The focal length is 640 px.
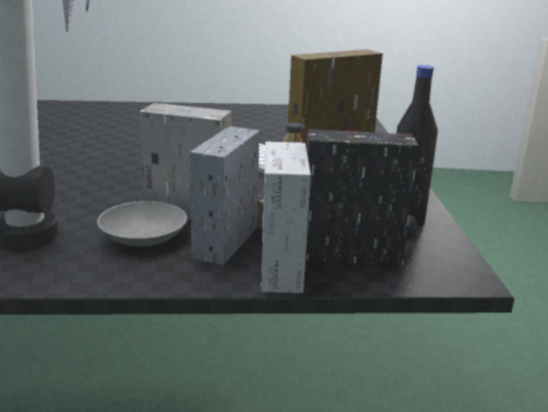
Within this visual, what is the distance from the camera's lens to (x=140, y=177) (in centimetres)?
141.6

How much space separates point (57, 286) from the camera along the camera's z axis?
0.987 metres

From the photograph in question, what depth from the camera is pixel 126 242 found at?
1079 millimetres

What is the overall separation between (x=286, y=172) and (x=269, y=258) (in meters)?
0.140

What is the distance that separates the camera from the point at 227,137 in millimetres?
1082

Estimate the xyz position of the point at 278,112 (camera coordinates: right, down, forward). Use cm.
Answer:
(1.3, -28.6, 195.3)

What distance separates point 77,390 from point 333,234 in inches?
49.15

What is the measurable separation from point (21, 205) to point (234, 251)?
1.206ft

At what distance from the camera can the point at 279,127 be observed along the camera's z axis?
5.926 ft

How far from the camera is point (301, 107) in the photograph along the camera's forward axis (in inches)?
51.08

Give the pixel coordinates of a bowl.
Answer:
[142,222]

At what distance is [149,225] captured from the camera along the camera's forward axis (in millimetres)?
1185

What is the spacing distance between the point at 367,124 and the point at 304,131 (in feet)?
0.544

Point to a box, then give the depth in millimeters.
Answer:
(224, 193), 1017 millimeters

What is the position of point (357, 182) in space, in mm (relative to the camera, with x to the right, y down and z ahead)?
(135, -38, 1030)

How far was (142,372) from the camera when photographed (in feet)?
6.721
